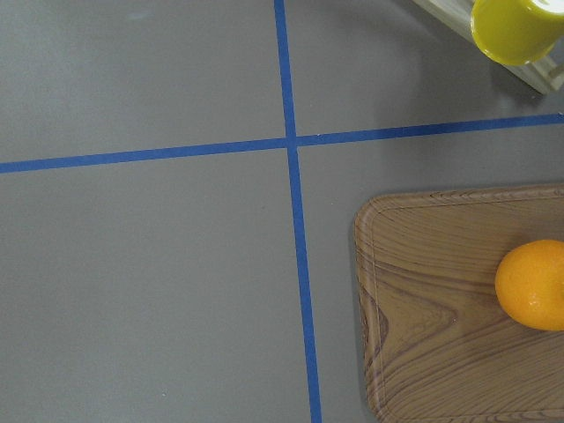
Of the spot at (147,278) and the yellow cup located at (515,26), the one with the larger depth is the spot at (147,278).
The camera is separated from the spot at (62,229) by 39.6 centimetres.
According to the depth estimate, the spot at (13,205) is 39.8 centimetres from the camera.
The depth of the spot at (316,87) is 40.2 centimetres.
